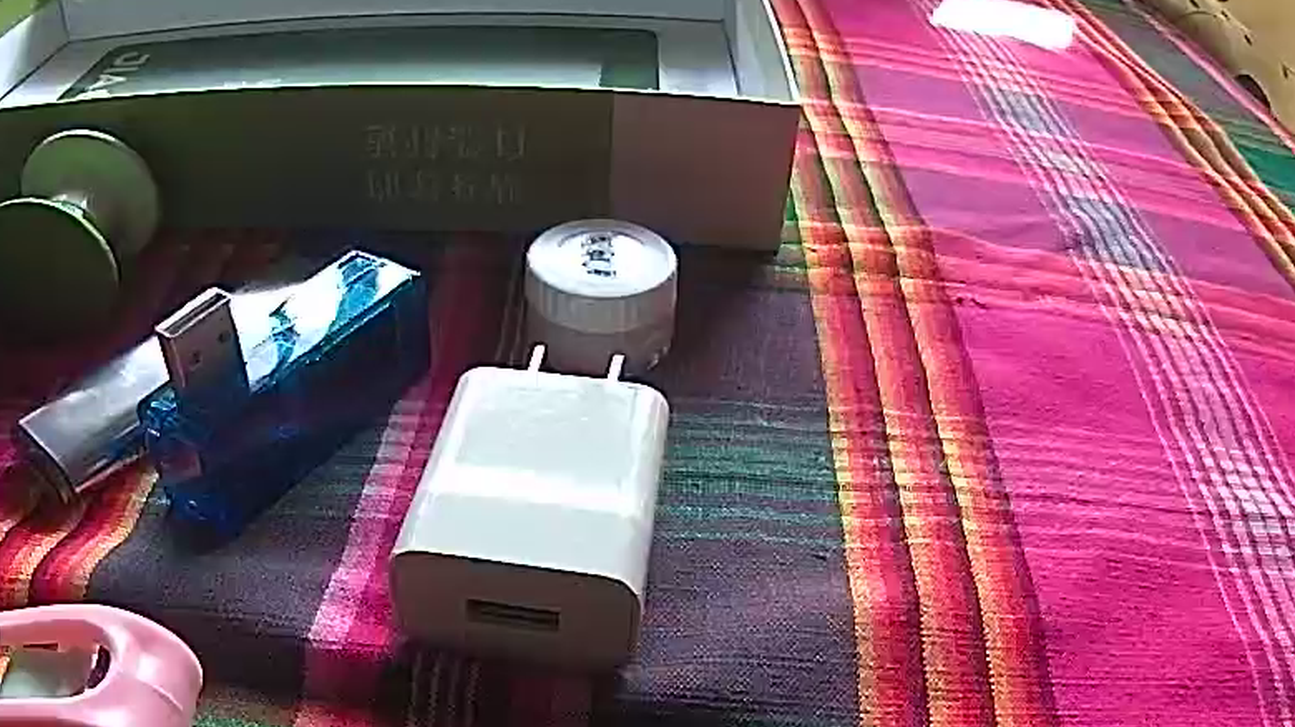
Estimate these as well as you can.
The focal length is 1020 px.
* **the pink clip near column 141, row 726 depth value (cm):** 11.2
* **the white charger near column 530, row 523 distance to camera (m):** 0.130
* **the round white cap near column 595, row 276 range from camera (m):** 0.171
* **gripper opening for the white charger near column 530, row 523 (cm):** 3.1
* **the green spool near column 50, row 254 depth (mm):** 179
